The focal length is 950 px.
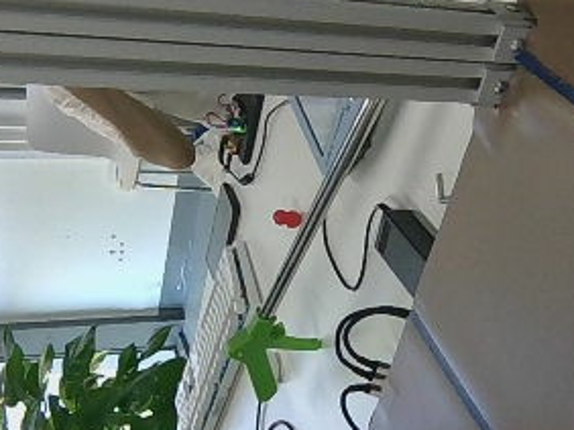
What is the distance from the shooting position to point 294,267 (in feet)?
3.35

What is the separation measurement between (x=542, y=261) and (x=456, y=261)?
4.09 inches

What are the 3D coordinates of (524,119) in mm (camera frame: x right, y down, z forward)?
(159, -64, 637)

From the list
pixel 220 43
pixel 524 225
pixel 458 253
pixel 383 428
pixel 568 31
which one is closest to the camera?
pixel 220 43

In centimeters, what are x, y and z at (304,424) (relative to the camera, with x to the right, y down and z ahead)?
(2.2, 26.5, 118.2)

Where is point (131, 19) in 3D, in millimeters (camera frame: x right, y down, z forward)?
(-86, -108, 534)

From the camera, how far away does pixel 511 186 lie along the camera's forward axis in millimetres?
650

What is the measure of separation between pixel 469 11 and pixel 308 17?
11.1 centimetres

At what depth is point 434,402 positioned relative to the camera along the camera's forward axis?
0.75m

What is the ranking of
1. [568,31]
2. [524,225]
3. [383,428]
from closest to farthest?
[568,31]
[524,225]
[383,428]

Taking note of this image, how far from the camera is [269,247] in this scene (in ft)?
4.22

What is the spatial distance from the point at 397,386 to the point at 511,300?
0.19m

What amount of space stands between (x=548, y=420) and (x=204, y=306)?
3.138ft

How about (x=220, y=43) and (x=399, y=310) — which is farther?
(x=399, y=310)

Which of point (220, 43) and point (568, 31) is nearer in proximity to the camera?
point (220, 43)

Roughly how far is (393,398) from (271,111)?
1.833 feet

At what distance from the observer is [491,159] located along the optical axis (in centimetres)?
67.3

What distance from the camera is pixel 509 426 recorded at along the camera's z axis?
65.4 cm

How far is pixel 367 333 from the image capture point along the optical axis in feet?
3.14

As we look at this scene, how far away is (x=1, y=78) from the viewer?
525 millimetres

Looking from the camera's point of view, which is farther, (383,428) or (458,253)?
(383,428)

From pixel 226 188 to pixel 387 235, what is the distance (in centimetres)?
56.1

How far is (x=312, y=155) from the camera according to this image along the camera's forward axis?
1.14 meters
